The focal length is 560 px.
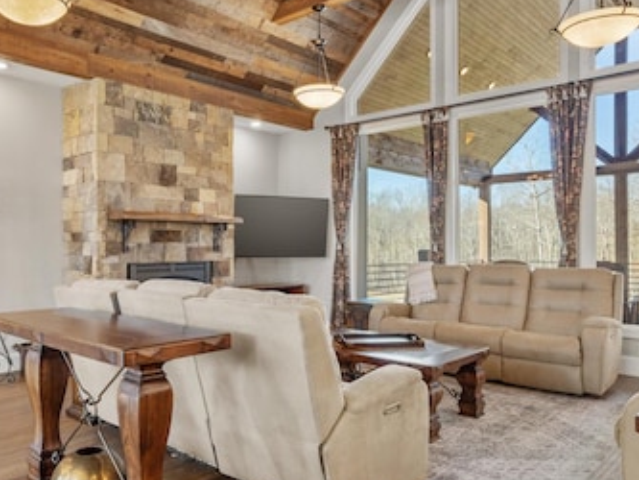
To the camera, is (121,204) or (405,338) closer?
(405,338)

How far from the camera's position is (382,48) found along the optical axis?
25.6ft

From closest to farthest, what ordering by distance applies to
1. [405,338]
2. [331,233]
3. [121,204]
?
[405,338] → [121,204] → [331,233]

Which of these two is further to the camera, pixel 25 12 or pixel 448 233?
pixel 448 233

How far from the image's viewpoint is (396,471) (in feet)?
8.88

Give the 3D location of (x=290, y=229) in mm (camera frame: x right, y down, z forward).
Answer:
(-446, -152, 7922)

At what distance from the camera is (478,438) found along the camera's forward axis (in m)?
3.76

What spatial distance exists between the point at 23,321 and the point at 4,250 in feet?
10.7

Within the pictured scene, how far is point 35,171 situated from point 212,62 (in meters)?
2.46

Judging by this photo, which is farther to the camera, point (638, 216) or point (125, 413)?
point (638, 216)

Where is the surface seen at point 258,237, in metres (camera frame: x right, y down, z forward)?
(-0.88, -0.04, 7.65)

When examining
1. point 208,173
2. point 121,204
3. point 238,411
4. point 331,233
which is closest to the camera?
point 238,411

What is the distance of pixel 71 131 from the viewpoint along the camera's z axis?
5781 millimetres

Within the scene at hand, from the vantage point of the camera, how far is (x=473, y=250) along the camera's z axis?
23.2 ft

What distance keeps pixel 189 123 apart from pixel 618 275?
4686mm

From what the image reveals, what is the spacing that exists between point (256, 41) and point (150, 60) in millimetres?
1411

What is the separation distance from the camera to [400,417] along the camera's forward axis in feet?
8.81

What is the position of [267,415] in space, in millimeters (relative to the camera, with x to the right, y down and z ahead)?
(-240, 774, 2451)

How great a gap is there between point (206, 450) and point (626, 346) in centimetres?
474

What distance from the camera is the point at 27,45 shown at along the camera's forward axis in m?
4.99

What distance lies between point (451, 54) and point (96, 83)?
14.1 ft

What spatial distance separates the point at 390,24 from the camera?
7.76 m

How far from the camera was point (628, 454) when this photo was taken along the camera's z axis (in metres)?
2.76
